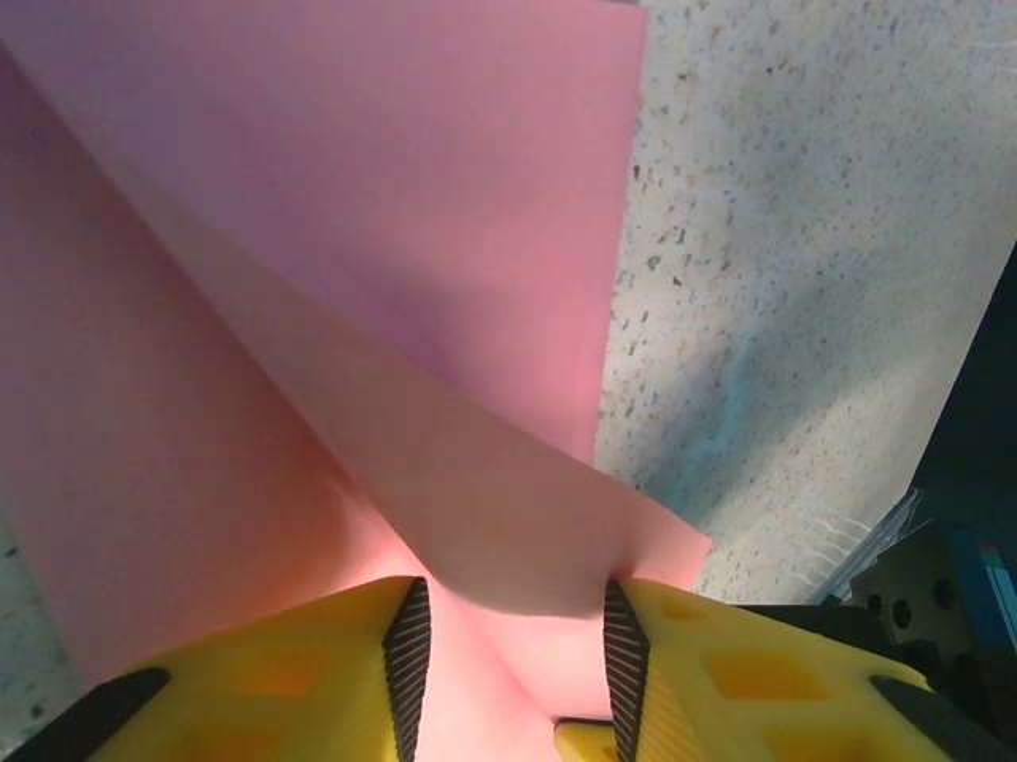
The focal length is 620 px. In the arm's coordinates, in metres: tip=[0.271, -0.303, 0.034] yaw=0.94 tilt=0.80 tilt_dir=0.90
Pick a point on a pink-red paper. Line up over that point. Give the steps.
Pink-red paper: at (224, 459)
Spot straight below the gripper: (469, 570)
Error right in the image ≈ -0.028 m
Error up in the image ≈ 0.030 m
Image right, in the arm's axes = (cos(yaw), sin(yaw)) = (cos(0.94), sin(0.94)) = (0.590, 0.808)
Image up, in the arm's axes = (-sin(yaw), cos(yaw)) = (-0.808, 0.590)
Move = error right · image right + error up · image up = -0.028 · (0.590, 0.808) + 0.030 · (-0.808, 0.590) = (-0.041, -0.005) m
Goal = tip + move = (0.271, -0.303) + (-0.041, -0.005) = (0.230, -0.308) m
Length of the move = √((-0.041)² + (-0.005)²) = 0.041 m
Lined up before the move (within 0.02 m)? 0.041 ≥ 0.02, so no
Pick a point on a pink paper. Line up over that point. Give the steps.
Pink paper: at (418, 159)
Spot straight below the gripper: (469, 570)
Error right in the image ≈ 0.005 m (measured in the arm's xy plane; from this camera angle, the point appears left of the landing spot)
Error up in the image ≈ 0.062 m
Image right, in the arm's axes = (cos(yaw), sin(yaw)) = (cos(0.94), sin(0.94)) = (0.590, 0.808)
Image up, in the arm's axes = (-sin(yaw), cos(yaw)) = (-0.808, 0.590)
Move = error right · image right + error up · image up = 0.005 · (0.590, 0.808) + 0.062 · (-0.808, 0.590) = (-0.047, 0.041) m
Goal = tip + move = (0.271, -0.303) + (-0.047, 0.041) = (0.224, -0.262) m
Length of the move = √((-0.047)² + 0.041²) = 0.062 m
Lined up before the move (within 0.02 m)? 0.062 ≥ 0.02, so no
